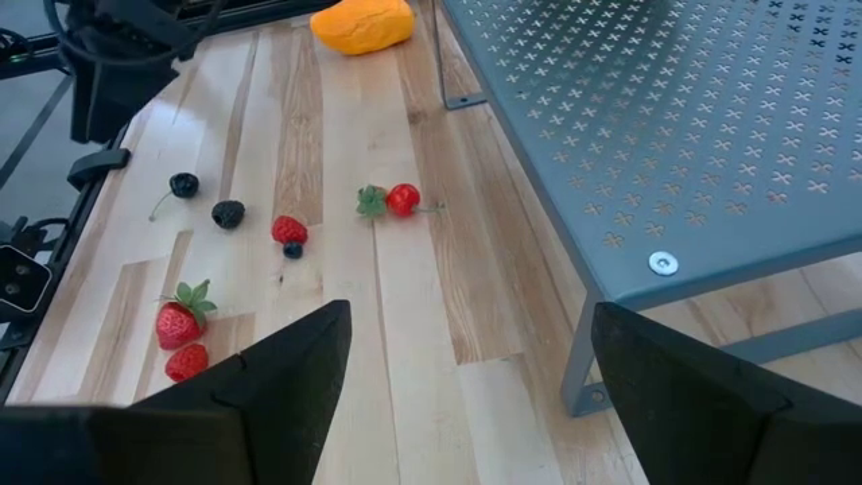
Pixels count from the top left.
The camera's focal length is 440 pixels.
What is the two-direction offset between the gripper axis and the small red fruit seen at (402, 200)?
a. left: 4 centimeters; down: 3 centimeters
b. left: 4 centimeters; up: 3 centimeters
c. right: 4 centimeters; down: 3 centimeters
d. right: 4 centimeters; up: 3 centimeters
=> a.
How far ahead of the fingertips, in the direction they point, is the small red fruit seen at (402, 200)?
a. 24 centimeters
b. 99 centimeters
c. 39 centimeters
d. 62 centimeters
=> a.
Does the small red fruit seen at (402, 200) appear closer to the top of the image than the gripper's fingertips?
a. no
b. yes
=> b.
